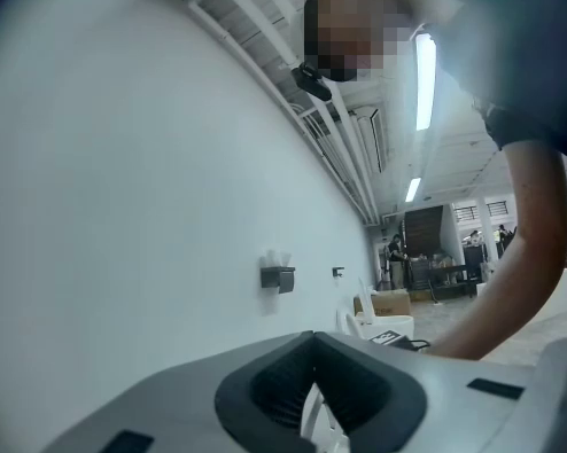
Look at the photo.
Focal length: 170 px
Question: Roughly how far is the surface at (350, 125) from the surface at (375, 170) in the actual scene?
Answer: 1.43 m

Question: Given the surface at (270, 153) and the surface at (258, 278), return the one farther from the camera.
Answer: the surface at (270, 153)

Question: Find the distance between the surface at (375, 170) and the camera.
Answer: 3.08 m

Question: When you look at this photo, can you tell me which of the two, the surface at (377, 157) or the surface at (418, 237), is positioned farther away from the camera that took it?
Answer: the surface at (418, 237)

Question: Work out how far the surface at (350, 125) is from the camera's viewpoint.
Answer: 2.03 m

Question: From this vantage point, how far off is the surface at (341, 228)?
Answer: 2.24 m

